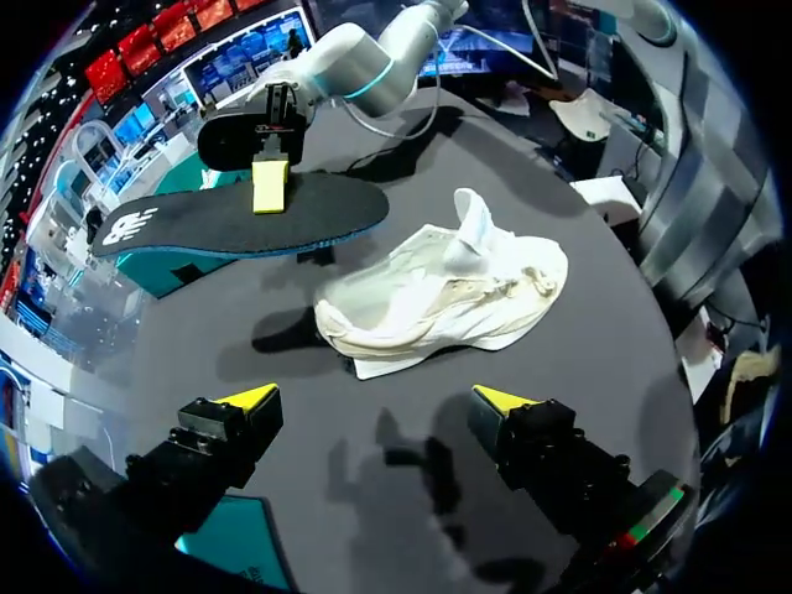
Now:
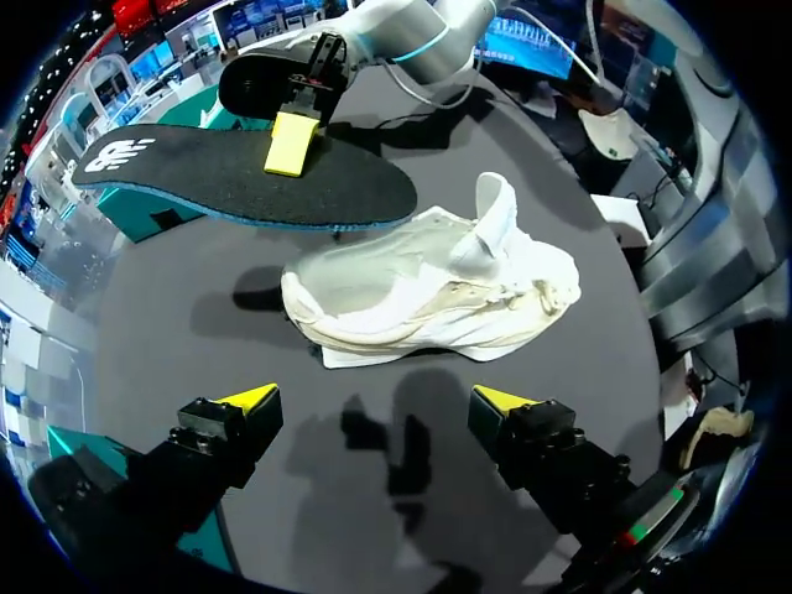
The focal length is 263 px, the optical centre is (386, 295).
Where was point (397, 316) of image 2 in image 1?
[413, 318]
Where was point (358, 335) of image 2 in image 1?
[383, 340]
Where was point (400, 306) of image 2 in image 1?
[413, 310]
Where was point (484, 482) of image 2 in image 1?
hidden
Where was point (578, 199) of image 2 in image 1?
[559, 190]
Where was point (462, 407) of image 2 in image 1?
hidden
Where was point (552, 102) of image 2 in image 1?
[523, 99]
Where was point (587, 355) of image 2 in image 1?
[592, 328]
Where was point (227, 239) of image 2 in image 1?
[250, 284]
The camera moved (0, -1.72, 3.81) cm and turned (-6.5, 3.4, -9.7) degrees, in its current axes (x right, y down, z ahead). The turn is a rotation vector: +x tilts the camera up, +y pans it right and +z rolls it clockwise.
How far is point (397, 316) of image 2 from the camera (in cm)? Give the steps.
Match in image 1: (413, 318)
Lens distortion: small
Without the rotation = (413, 318) rotated by (6.5, -3.4, 9.7) degrees = (396, 291)
Parallax in y = 291 - 316 = -25 px
Pixels from centre = 291 - 295 = -4 px
Depth = (focal length · move down - pixels from centre · move ahead) / parallax = (263 · (-1.72) - (-4) · 3.81) / (-25) = (-452.36 - (-15.24)) / (-25) = -437.12 / (-25) = 17.5 cm
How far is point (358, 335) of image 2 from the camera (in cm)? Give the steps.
Match in image 1: (383, 340)
Lens distortion: small
Without the rotation = (383, 340) rotated by (6.5, -3.4, 9.7) degrees = (363, 308)
Parallax in y = 308 - 335 = -27 px
Pixels from centre = 308 - 295 = 13 px
Depth = (focal length · move down - pixels from centre · move ahead) / parallax = (263 · (-1.72) - 13 · 3.81) / (-27) = (-452.36 - 49.53) / (-27) = -501.89 / (-27) = 18.6 cm
